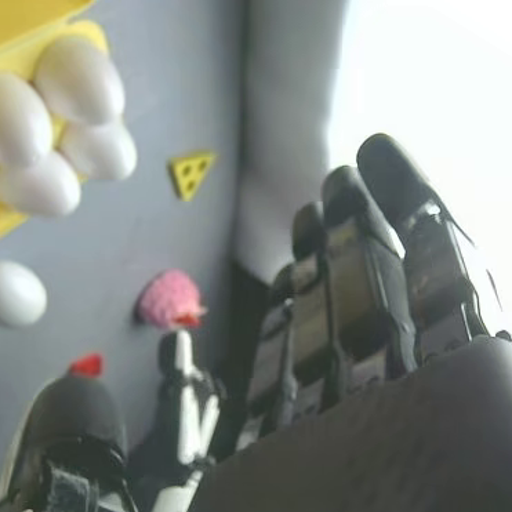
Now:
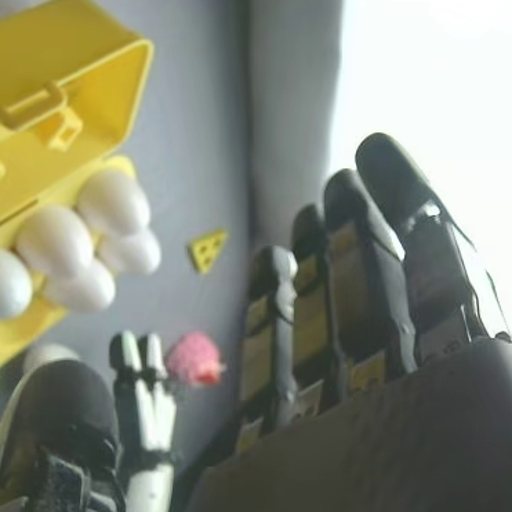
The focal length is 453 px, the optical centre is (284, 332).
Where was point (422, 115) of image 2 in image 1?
[452, 11]
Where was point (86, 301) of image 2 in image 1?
[44, 201]
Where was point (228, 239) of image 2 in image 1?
[215, 162]
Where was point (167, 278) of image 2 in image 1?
[144, 199]
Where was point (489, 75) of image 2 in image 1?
out of view
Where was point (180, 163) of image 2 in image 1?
[163, 55]
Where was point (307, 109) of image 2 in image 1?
[315, 0]
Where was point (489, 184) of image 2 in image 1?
out of view
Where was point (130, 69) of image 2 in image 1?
out of view
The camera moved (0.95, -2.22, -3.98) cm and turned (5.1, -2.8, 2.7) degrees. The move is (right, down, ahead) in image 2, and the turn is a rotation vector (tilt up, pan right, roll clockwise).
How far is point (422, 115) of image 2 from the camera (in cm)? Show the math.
In image 1: (452, 11)
Lens distortion: small
With the camera's turn undone = (452, 11) rotated by (-5.1, 2.8, -2.7) degrees = (453, 55)
Disparity in y = 55 - 115 = -60 px
Pixels from centre = 55 - 332 = -277 px
Depth = (focal length · move down - pixels from centre · move ahead) / disparity = (453 · (-2.22) - (-277) · (-3.98)) / (-60) = (-1005.66 - 1102.46) / (-60) = -2108.12 / (-60) = 35.1 cm
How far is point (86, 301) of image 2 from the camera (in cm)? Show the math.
In image 1: (44, 201)
Lens distortion: small
With the camera's turn undone = (44, 201) rotated by (-5.1, 2.8, -2.7) degrees = (71, 257)
Disparity in y = 257 - 301 = -44 px
Pixels from centre = 257 - 332 = -75 px
Depth = (focal length · move down - pixels from centre · move ahead) / disparity = (453 · (-2.22) - (-75) · (-3.98)) / (-44) = (-1005.66 - 298.5) / (-44) = -1304.16 / (-44) = 29.6 cm
